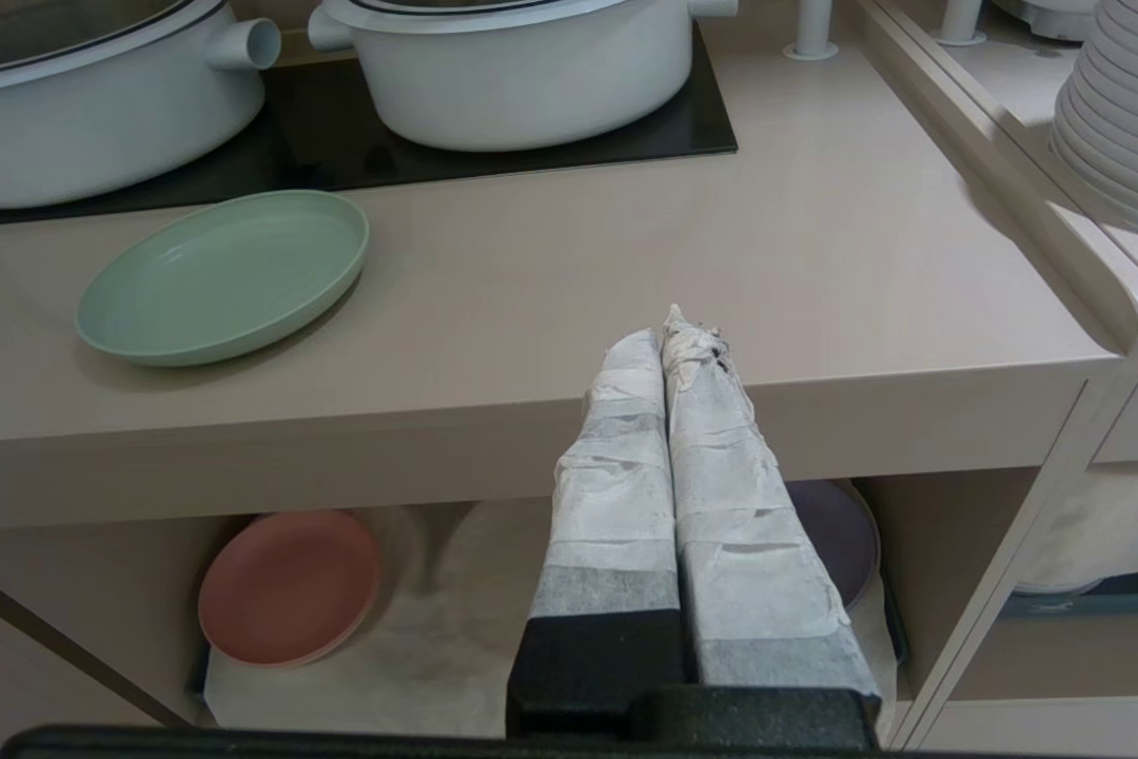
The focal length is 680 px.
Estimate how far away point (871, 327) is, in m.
0.369
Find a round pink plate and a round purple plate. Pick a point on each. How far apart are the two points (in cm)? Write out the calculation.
Round pink plate: pixel (288, 585), depth ≈ 75.5 cm
Round purple plate: pixel (834, 532), depth ≈ 70.8 cm
Difference in the image plane ≈ 60.4 cm
Depth difference = 75.5 − 70.8 = 4.7 cm
Total distance = √(difference in the image plane² + depth difference²) = √(60.4² + 4.7²) = 60.6 cm
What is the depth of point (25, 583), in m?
0.548
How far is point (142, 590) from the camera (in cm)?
67.6
